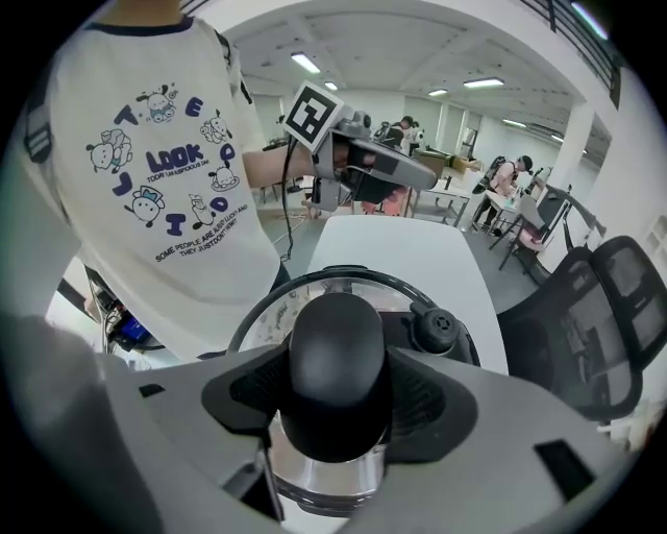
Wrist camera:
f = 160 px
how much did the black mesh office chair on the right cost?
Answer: i can't tell the chair's price from a photo.
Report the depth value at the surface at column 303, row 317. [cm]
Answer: 10.3
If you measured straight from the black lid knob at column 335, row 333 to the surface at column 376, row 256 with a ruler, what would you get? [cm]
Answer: 50.0
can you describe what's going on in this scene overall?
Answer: it's a wide fisheye view of a bright, white indoor workspace with tables, chairs and ceiling lights. someone in a printed white t-shirt stands close by on the left holding a grey device with a black and white marker on it, and a round glass lid sits just in front of the camera. a few other people are busy around tables in the background.
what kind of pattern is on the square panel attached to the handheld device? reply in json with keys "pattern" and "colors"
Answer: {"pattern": "blocky square fiducial-style marker", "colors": ["black", "white"]}
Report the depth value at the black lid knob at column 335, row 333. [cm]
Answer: 9.7
